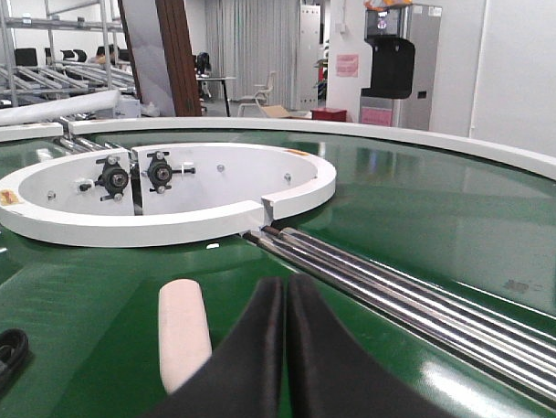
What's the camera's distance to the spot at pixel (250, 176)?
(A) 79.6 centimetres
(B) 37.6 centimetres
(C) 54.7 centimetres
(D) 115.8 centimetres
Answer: D
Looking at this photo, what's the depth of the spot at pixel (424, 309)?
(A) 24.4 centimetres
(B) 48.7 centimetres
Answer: B
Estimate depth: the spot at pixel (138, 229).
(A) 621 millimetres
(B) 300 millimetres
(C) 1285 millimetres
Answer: A
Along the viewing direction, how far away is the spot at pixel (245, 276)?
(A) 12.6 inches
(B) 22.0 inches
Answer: B
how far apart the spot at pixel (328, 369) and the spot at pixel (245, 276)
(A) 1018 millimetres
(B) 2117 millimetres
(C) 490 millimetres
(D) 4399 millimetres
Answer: C
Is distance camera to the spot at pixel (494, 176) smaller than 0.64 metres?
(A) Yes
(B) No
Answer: B
